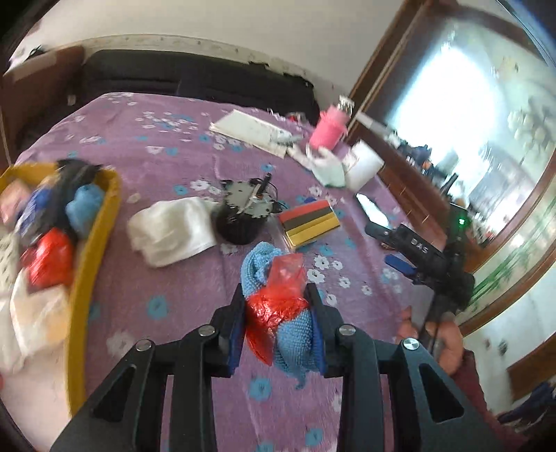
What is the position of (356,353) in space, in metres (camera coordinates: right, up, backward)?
(0.027, -0.040, -0.060)

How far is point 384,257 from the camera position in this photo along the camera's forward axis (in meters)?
0.38

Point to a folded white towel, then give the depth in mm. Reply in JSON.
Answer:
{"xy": [172, 235], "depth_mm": 201}

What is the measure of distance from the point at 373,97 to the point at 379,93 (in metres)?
0.07

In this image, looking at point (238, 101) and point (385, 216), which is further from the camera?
point (238, 101)

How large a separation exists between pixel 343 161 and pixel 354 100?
136.9 centimetres

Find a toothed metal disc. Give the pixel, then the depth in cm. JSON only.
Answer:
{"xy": [236, 196], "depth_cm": 23.4}

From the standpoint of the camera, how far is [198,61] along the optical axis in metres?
1.01

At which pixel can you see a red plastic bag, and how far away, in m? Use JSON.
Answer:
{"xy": [278, 299], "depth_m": 0.093}

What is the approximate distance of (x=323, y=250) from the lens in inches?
12.37

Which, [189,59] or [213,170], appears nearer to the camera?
[213,170]

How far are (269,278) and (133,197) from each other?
0.768ft

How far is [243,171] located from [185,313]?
0.879 feet

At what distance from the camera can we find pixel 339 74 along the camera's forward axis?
1.43m

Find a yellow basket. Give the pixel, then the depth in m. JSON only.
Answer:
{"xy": [101, 243], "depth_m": 0.155}

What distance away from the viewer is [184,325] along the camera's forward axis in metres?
0.17

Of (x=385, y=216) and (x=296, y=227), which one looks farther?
(x=385, y=216)

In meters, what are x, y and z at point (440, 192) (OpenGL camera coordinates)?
(0.844, 0.212, -0.848)

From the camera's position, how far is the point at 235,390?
14.5cm

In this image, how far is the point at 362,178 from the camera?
1.548 ft

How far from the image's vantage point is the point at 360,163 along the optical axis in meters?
0.45
